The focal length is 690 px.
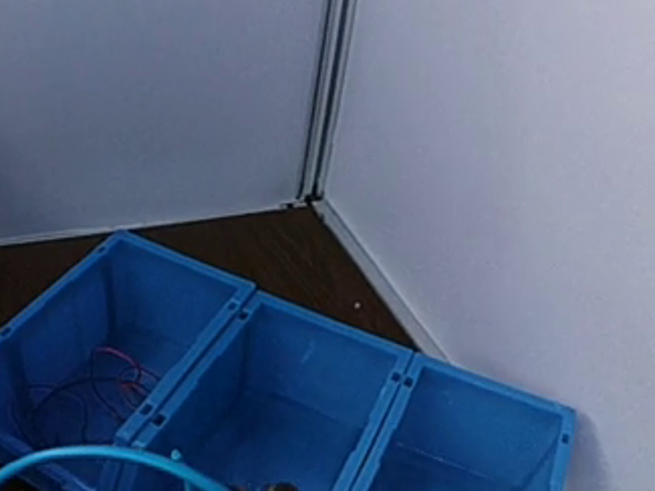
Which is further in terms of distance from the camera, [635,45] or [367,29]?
[367,29]

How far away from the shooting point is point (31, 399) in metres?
0.572

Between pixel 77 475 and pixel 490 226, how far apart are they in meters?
0.442

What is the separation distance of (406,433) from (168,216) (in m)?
0.470

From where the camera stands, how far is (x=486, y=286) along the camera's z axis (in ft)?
2.256

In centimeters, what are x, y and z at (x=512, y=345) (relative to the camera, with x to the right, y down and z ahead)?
(18.4, 10.1, 66.2)

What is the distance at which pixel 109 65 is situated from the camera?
0.750m

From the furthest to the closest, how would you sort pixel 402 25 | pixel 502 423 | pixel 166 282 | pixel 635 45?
1. pixel 402 25
2. pixel 166 282
3. pixel 502 423
4. pixel 635 45

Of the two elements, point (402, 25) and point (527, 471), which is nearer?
point (527, 471)

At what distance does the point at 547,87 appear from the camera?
56.9cm

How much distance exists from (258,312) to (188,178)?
0.347 meters

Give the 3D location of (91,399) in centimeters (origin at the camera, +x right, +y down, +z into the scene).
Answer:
(-21.8, 15.0, 61.1)

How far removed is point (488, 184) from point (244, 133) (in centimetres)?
37.0

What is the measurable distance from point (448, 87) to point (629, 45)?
240 millimetres

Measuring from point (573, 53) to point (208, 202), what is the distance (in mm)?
561

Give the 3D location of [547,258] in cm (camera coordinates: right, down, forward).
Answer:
(20.0, 1.5, 60.5)

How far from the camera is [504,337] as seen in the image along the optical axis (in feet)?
2.209

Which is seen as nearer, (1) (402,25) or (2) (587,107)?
(2) (587,107)

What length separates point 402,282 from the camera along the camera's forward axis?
0.830 m

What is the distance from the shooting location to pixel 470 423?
0.592 metres

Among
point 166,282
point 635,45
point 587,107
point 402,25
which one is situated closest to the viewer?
point 635,45

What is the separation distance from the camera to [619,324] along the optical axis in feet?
1.757

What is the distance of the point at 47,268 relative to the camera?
749 mm
